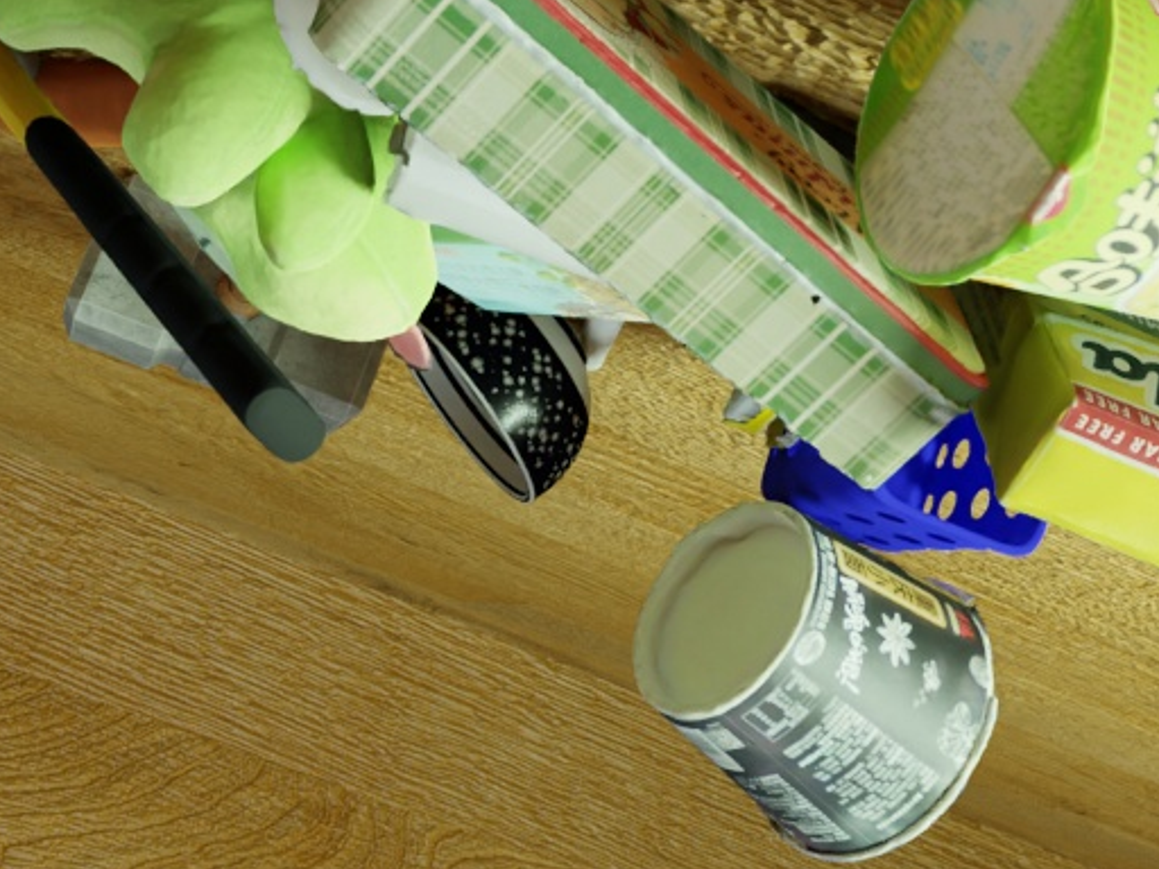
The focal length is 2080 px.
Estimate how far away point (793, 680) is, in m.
0.85
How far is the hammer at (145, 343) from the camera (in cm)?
100.5
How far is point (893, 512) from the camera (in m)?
0.86
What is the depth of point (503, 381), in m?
1.00
